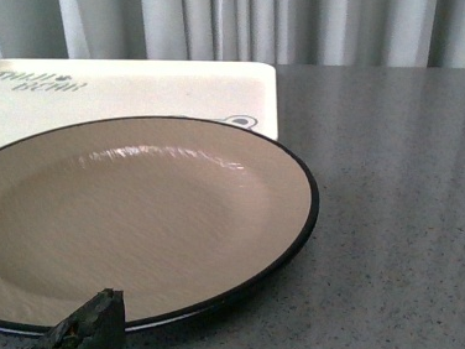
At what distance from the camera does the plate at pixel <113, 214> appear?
322 mm

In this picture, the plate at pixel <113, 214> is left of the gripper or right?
Left

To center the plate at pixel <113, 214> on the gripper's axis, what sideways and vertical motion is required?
113 mm left; 103 mm down

